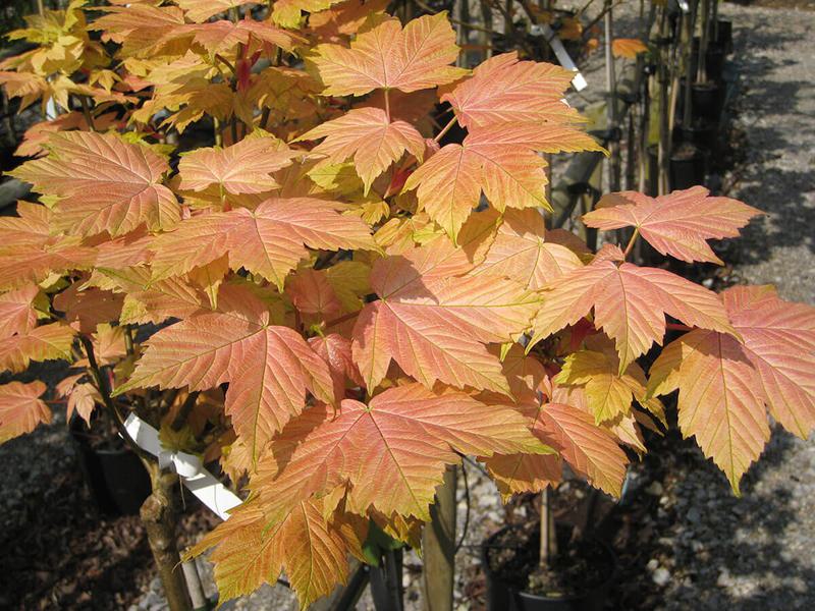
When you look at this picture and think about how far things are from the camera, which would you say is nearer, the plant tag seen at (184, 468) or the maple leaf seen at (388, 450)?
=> the maple leaf
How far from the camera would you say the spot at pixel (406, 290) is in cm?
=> about 59.0 centimetres
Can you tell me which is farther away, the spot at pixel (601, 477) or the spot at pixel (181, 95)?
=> the spot at pixel (181, 95)
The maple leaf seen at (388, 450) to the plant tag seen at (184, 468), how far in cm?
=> about 21.2 centimetres
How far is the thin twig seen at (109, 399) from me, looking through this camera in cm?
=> about 66.6 centimetres
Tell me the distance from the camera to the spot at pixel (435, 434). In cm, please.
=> about 54.9 centimetres
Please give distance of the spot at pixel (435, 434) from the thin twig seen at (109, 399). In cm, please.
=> about 21.4 centimetres
